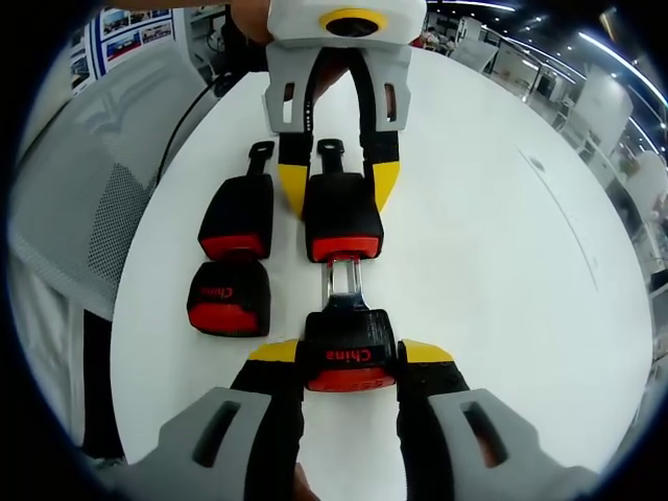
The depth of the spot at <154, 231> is 16 centimeters.
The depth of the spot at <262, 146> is 22 centimeters.
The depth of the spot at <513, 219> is 20 centimeters.
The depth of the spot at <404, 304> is 14 centimeters.
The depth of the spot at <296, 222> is 17 centimeters.
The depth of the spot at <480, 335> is 13 centimeters.
